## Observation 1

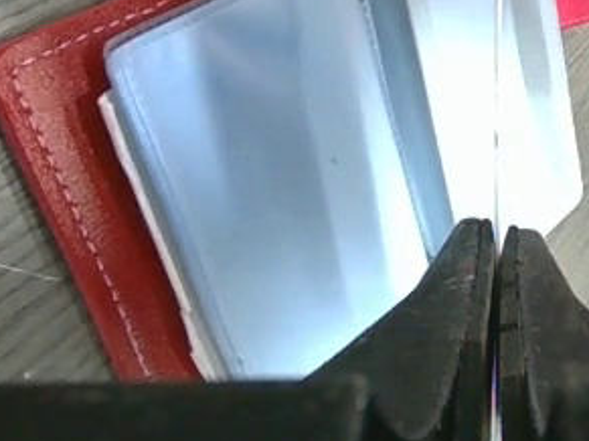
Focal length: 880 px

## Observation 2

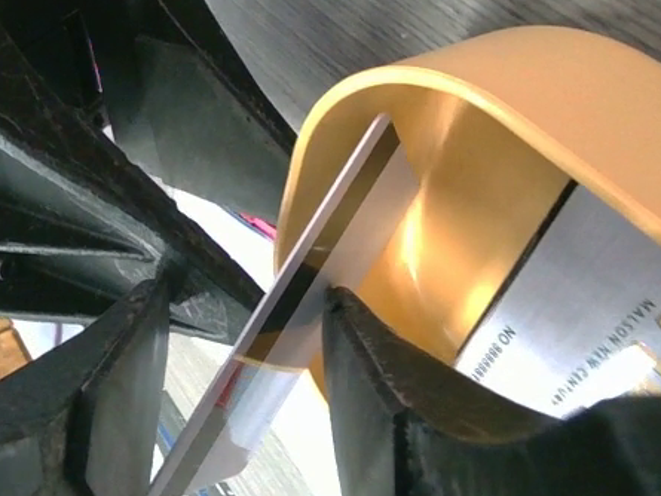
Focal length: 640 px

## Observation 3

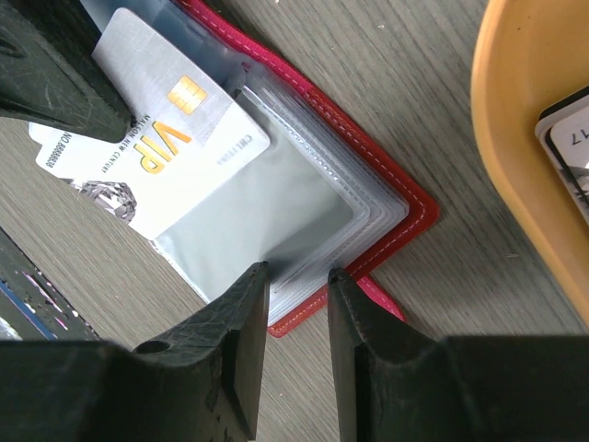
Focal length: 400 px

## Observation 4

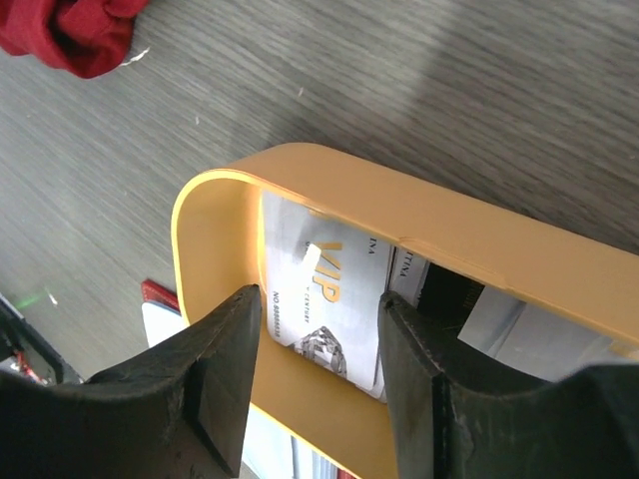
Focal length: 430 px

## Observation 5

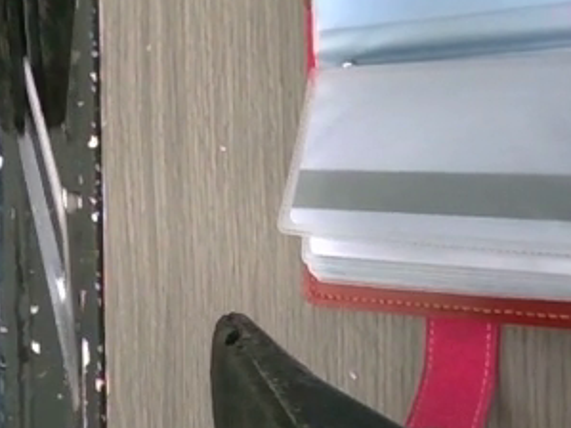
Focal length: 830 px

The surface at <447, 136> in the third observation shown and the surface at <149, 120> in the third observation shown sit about 94 millimeters from each other.
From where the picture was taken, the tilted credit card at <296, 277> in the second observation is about 133 millimeters away.
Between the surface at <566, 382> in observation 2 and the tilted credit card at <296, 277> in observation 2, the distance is 60 millimeters.
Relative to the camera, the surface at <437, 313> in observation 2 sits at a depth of 174 millimeters.
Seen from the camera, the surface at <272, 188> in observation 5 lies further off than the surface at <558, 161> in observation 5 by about 60 millimeters.
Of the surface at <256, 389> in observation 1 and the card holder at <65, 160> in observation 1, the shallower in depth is the surface at <256, 389> in observation 1.
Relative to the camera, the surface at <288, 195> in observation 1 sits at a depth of 165 millimeters.
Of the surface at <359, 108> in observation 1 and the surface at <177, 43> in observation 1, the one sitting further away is the surface at <359, 108> in observation 1.
